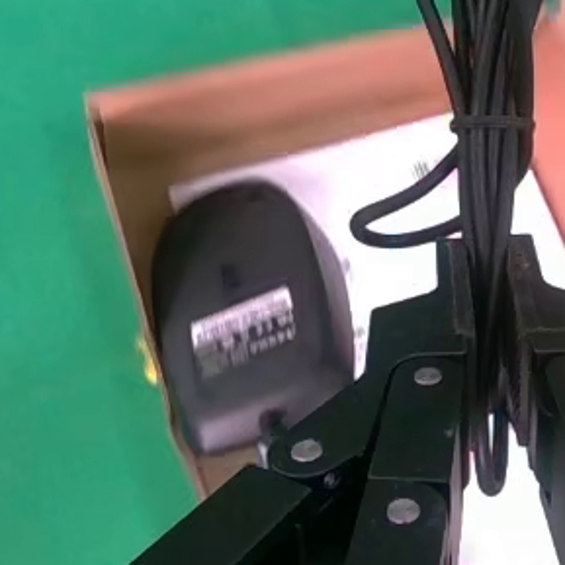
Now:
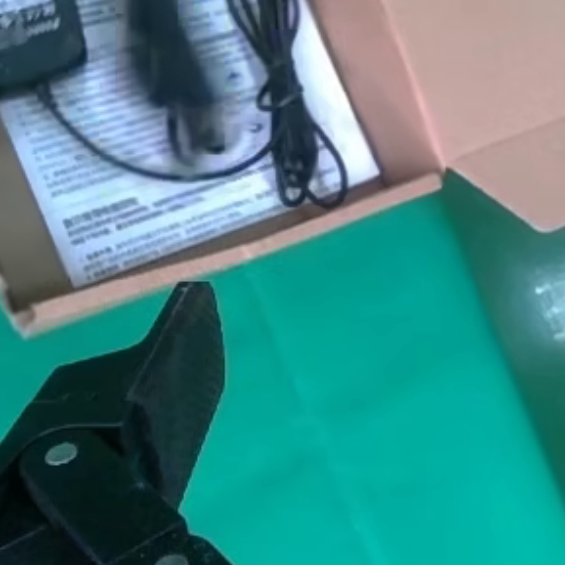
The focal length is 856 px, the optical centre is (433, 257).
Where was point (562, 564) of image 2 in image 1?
out of view
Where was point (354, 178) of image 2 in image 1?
out of view
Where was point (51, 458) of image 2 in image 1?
on the gripper
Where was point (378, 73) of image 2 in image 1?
out of view
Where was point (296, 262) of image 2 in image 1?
out of view
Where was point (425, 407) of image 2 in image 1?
out of view
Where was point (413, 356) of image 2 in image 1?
out of view
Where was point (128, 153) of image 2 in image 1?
out of view
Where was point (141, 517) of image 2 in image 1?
on the gripper
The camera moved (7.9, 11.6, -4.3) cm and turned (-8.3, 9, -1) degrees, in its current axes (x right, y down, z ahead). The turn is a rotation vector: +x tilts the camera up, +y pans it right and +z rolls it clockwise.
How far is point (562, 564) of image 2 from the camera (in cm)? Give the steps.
In image 1: out of view, so can't triangulate
Estimated depth: about 44.8 cm
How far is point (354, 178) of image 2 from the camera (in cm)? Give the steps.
In image 1: out of view, so can't triangulate
Estimated depth: about 41.7 cm
